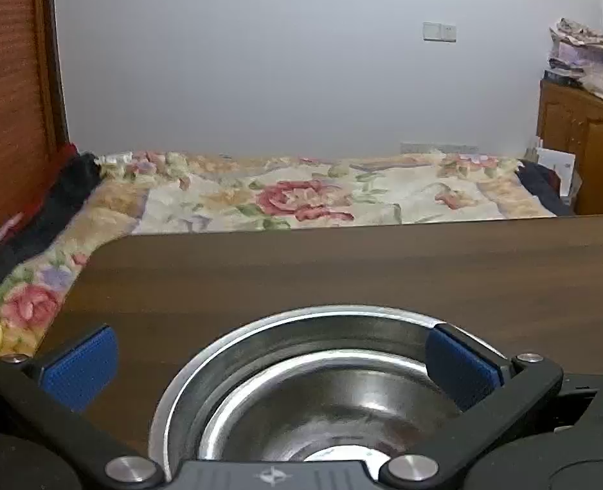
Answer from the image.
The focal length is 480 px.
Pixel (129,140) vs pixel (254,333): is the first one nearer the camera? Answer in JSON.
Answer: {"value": false}
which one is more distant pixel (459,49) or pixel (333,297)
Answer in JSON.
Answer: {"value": "pixel (459,49)"}
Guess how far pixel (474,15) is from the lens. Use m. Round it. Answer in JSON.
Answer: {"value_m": 2.0}
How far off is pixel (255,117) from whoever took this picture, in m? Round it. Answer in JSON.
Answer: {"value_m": 2.1}
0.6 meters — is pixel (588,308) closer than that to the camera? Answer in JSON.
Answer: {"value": true}
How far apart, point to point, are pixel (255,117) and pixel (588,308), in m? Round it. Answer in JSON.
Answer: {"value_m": 1.9}
